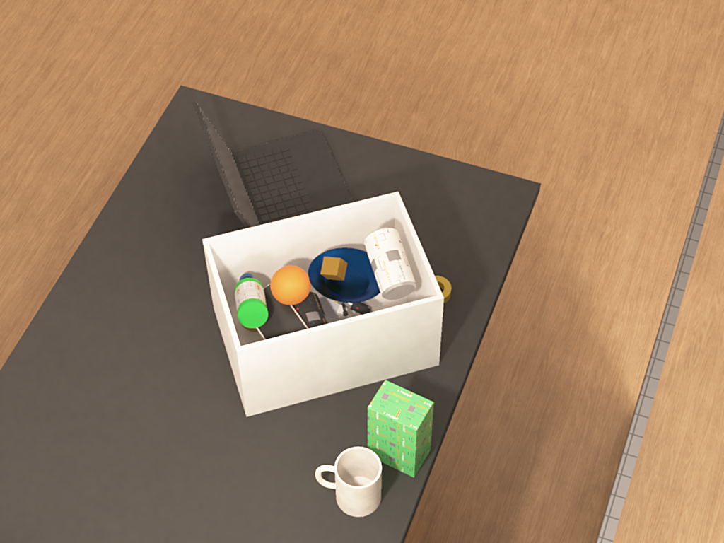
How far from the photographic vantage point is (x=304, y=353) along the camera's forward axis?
2.408 m

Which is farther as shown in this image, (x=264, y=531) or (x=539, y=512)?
(x=539, y=512)

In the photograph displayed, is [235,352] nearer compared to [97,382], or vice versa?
[235,352]

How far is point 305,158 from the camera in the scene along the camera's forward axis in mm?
2884

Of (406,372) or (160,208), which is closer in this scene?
(406,372)

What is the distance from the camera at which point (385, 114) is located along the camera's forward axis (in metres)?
4.052

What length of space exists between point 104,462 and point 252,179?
2.329ft

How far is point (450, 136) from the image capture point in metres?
3.996

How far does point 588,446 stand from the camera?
3.365m

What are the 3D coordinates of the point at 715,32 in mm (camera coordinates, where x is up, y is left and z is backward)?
(755, -1115, -4254)

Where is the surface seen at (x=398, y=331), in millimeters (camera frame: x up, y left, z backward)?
(-108, -66, -2444)

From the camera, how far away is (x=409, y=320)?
2428mm

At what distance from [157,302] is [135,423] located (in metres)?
0.277

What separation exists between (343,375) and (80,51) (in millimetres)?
2105

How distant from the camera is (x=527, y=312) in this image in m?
3.611

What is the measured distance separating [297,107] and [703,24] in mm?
1326

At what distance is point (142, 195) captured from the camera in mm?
2840
